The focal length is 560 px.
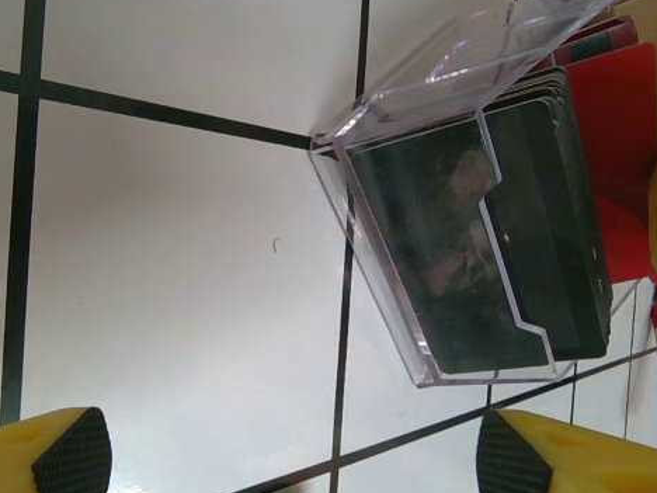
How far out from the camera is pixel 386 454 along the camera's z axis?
201 mm

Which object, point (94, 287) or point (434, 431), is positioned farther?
point (434, 431)

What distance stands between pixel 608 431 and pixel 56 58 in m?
0.39

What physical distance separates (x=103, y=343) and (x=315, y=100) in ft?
0.30

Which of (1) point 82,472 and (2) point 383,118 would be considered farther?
(2) point 383,118

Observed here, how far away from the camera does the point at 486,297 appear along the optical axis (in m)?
0.17

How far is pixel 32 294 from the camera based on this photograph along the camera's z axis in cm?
10.9

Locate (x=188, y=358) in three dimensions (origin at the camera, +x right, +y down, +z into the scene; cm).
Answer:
(-3.5, 2.8, 13.8)

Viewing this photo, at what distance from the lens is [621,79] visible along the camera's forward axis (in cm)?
16.2

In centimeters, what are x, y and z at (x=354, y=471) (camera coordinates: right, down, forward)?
(0.8, 7.5, 18.9)

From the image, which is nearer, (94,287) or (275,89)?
(94,287)

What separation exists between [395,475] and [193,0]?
171mm

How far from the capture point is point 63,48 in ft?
0.36

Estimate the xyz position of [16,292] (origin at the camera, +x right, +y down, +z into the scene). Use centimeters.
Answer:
(-6.3, 0.9, 10.7)

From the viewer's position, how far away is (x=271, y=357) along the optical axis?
15.8 cm

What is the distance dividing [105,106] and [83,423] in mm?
68

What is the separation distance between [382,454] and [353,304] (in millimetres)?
59

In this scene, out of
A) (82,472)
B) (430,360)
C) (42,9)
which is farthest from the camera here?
(430,360)

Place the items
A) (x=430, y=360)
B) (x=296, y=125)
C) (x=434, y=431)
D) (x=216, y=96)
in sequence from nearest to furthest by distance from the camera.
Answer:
1. (x=216, y=96)
2. (x=296, y=125)
3. (x=430, y=360)
4. (x=434, y=431)

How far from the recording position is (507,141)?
0.14m

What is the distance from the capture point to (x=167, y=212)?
5.14 inches

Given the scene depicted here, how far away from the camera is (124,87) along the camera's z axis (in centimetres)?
12.0

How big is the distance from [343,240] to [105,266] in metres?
0.08
